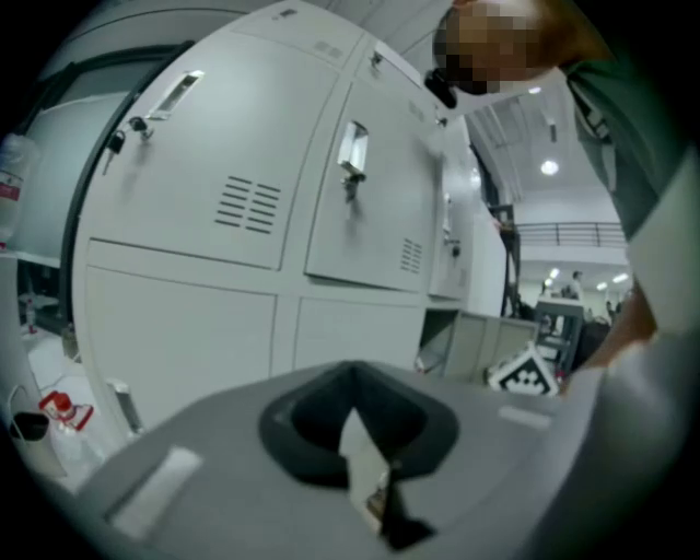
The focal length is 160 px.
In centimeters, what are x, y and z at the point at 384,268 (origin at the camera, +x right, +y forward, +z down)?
(5.7, 27.7, -2.2)

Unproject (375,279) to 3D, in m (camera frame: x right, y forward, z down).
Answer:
(0.040, 0.267, -0.003)

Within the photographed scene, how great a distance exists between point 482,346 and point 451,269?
0.31m

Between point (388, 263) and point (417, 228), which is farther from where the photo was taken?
point (417, 228)

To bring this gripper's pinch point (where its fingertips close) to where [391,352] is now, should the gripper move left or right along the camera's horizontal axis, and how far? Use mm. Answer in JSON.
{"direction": "right", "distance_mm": 73}

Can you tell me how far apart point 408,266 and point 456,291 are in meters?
0.25

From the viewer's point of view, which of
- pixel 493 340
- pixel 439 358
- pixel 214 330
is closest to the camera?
pixel 214 330

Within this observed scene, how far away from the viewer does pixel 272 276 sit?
188 mm

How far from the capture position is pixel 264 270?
182 millimetres

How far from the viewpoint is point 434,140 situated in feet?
1.21

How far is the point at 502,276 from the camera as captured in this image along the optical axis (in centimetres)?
71.7

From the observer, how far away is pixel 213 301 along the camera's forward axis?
0.501ft

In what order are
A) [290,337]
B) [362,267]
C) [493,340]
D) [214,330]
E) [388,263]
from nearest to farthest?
[214,330] → [290,337] → [362,267] → [388,263] → [493,340]

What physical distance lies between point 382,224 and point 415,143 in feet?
0.86

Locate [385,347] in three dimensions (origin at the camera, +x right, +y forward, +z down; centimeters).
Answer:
(6.7, 30.2, 12.8)

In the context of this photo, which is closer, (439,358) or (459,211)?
(459,211)

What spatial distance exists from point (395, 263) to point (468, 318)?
413mm

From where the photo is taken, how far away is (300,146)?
187 mm

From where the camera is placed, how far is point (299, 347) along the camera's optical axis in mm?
211

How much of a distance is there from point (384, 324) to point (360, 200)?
0.22m

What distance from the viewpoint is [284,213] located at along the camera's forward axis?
18.9cm

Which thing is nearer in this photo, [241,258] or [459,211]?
[241,258]

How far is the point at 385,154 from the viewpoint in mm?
266

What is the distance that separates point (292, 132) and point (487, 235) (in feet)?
2.19

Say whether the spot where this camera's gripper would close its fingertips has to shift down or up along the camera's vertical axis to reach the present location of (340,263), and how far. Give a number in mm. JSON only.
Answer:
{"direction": "up", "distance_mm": 79}

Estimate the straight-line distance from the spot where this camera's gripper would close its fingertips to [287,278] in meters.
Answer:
0.14

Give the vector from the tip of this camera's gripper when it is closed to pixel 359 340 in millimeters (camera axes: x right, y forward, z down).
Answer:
(6, 156, 46)
